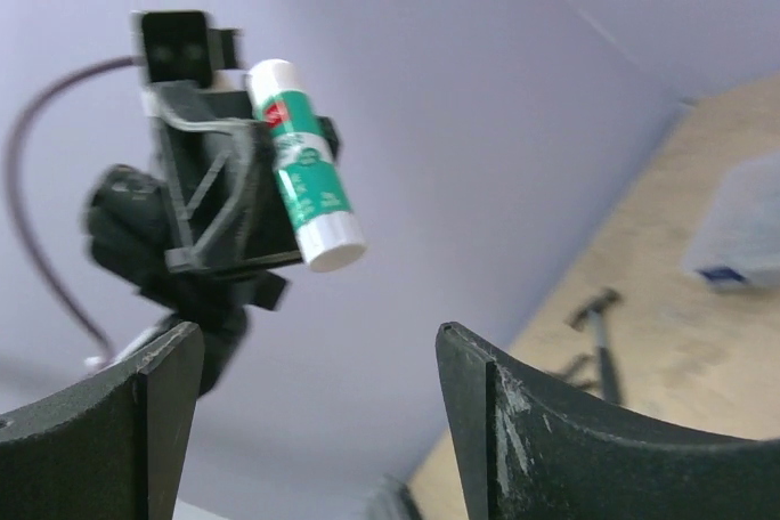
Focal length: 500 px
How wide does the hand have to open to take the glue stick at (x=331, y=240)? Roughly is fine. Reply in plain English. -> From the image, the width of the glue stick at (x=331, y=240) is estimated at 2 centimetres.
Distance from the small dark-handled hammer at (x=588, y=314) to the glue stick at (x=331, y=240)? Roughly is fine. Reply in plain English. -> The distance of the glue stick at (x=331, y=240) from the small dark-handled hammer at (x=588, y=314) is about 55 centimetres.
